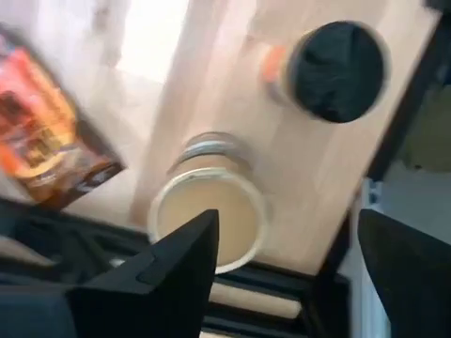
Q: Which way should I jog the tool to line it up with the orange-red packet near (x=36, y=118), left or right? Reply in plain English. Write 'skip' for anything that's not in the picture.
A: Confirmed: left.
